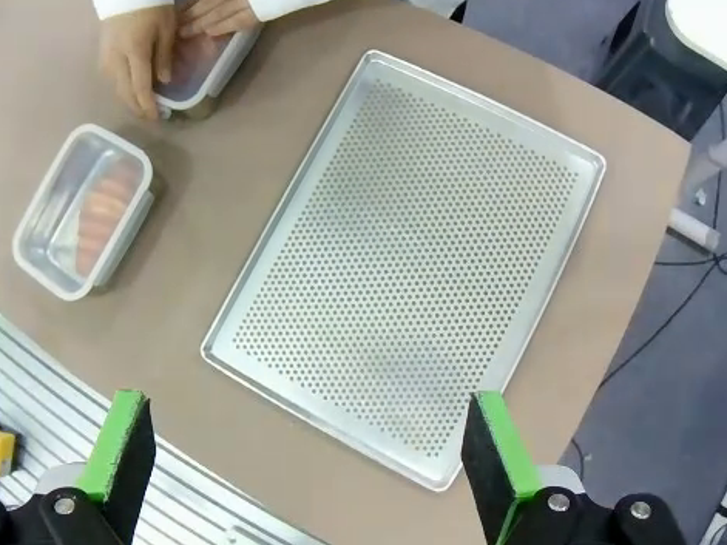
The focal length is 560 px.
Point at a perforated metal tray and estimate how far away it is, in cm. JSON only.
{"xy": [391, 295], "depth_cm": 59.0}
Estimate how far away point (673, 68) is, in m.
1.044
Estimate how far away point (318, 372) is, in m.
0.588
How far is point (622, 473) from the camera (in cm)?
127.9
